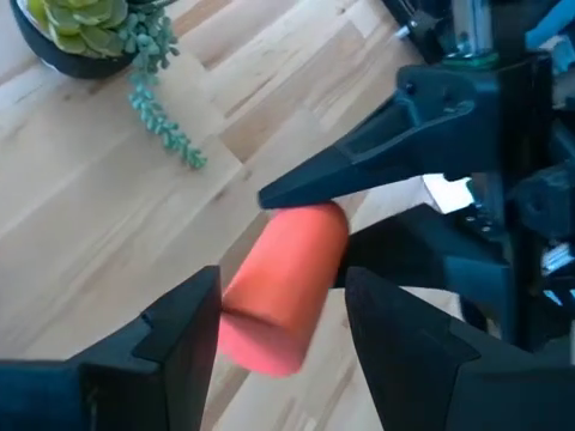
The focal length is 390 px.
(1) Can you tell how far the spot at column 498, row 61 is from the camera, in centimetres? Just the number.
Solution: 12.1
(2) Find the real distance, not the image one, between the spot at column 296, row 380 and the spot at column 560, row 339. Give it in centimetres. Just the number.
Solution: 26.2
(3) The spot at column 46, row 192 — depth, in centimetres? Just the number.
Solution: 28.2
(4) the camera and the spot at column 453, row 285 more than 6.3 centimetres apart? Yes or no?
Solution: Yes
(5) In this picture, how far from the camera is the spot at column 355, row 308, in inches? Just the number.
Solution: 4.0
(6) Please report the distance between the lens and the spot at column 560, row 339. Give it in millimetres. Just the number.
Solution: 151
